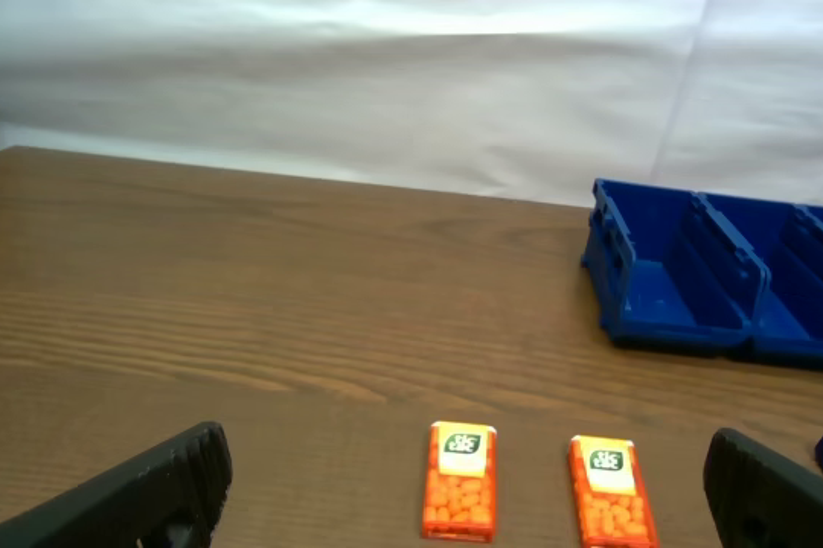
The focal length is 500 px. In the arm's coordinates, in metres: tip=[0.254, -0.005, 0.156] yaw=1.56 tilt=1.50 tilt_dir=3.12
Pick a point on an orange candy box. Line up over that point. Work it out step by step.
Orange candy box: pixel (459, 493)
Spot straight below the gripper: below the image
Offset right in the image ~ 0.012 m
Offset up in the image ~ 0.100 m
Image right, in the arm's axes = (cos(yaw), sin(yaw)) = (cos(1.56), sin(1.56)) = (0.011, 1.000)
Image up, in the arm's axes = (-sin(yaw), cos(yaw)) = (-1.000, 0.011)
Move = offset right * image right + offset up * image up = 0.012 * (0.011, 1.000) + 0.100 * (-1.000, 0.011) = (-0.100, 0.013) m
Goal = tip + move = (0.254, -0.005) + (-0.100, 0.013) = (0.154, 0.008) m
Distance to move = sqrt((-0.100)**2 + 0.013**2) = 0.101 m
Lined up to begin with (within 0.02 m)? 0.101 >= 0.02, so no
